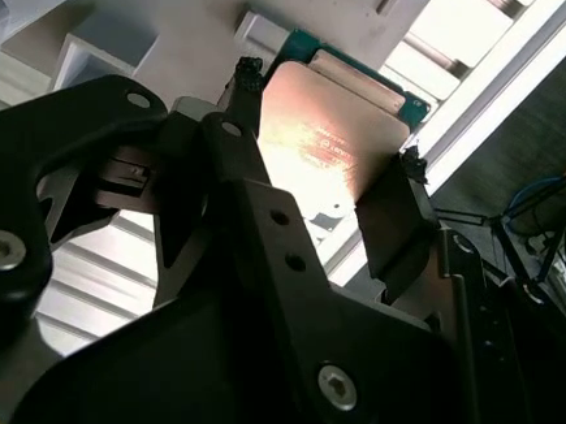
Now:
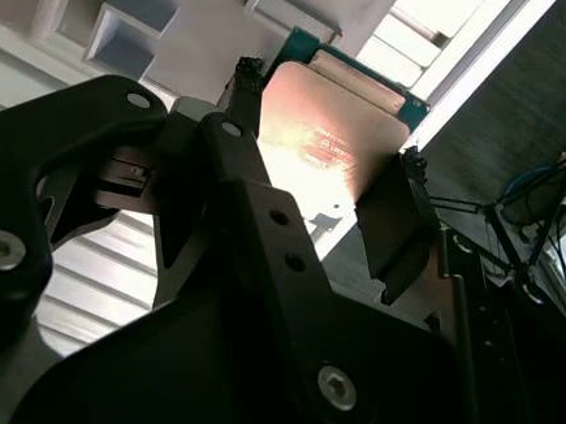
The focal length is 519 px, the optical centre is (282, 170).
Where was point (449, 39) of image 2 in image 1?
[470, 69]
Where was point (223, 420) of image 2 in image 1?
on the gripper
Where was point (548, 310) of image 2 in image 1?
on the gripper
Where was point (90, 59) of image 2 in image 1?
hidden
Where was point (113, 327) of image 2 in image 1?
hidden
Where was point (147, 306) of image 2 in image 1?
hidden
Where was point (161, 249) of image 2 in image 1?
on the gripper
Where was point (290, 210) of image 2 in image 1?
on the gripper
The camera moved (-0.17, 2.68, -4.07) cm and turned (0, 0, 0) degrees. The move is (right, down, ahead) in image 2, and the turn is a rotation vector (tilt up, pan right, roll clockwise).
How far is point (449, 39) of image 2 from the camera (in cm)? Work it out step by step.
In image 1: (470, 69)
Lens distortion: small
Without the rotation = (470, 69) rotated by (0, 0, 0) degrees = (470, 69)
Shift in y = 69 - 39 = 30 px
Pixels from centre = 69 - 170 = -101 px
Depth = (focal length * move down - pixels from centre * move ahead) / shift = (519 * 2.68 - (-101) * (-4.07)) / 30 = (1390.92 - 411.07) / 30 = 979.85 / 30 = 32.7 cm
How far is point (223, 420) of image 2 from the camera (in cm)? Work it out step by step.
In image 1: it moves with the camera, so can't triangulate
Depth ≈ 6.1 cm
